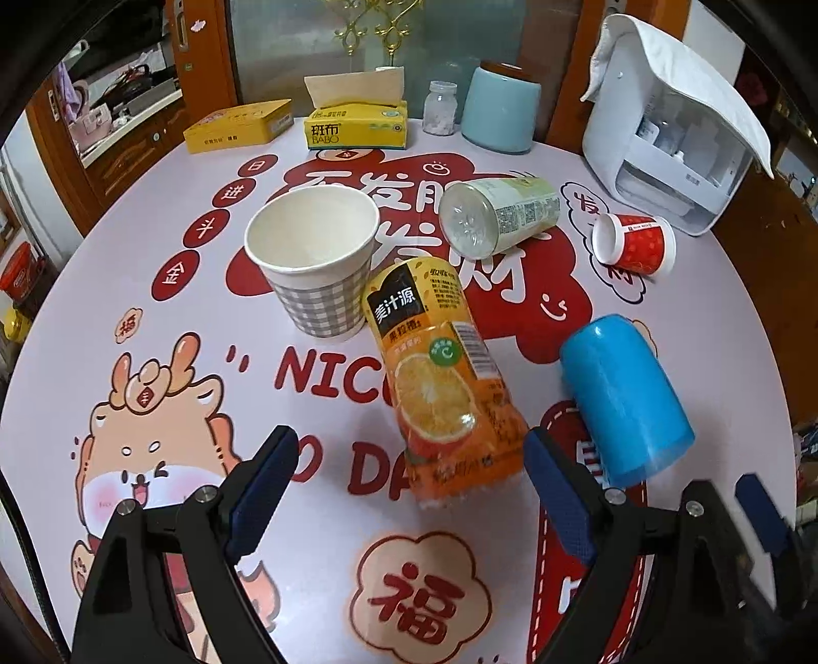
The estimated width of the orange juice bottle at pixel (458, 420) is 0.051 metres.
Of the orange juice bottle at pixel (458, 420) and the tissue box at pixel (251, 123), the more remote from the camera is the tissue box.
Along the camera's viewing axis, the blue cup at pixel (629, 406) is 0.144 metres out.
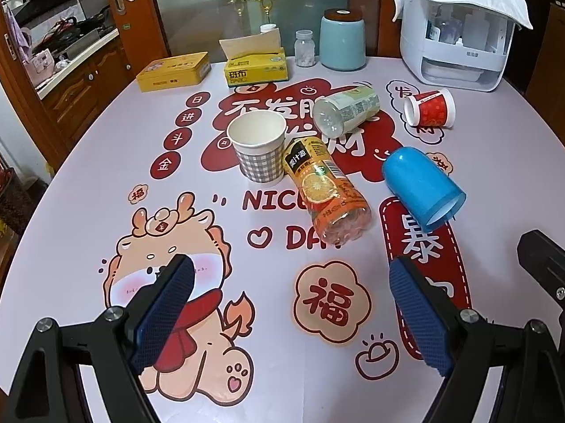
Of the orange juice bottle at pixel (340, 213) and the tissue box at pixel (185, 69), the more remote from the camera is the tissue box.
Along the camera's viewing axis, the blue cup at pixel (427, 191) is 0.281 metres out.
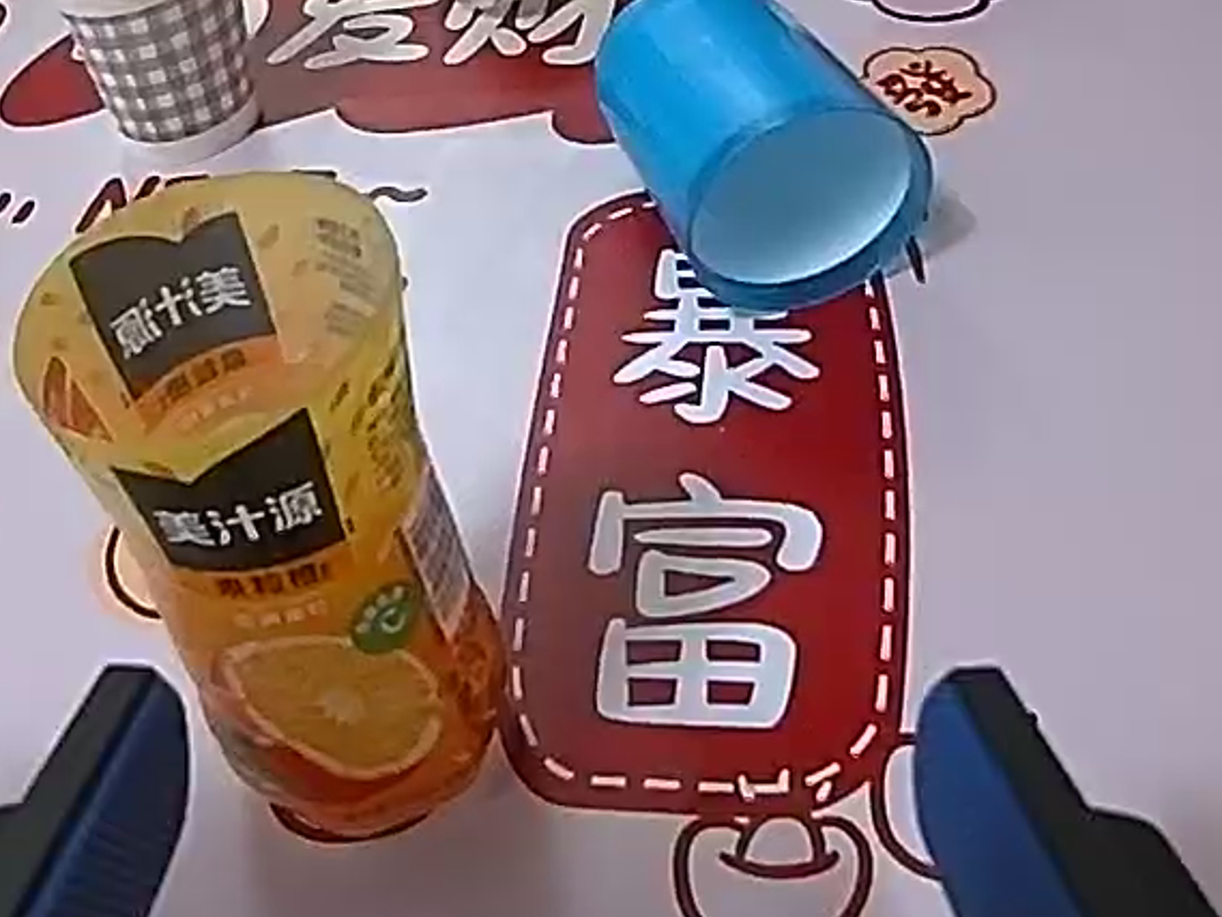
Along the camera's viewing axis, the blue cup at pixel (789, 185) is 0.345 metres out.
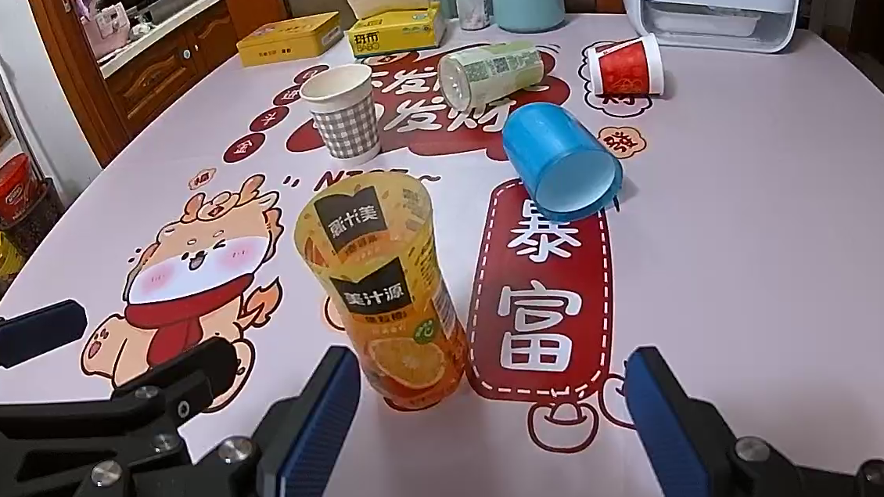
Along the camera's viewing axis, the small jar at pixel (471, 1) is 0.698 metres out.
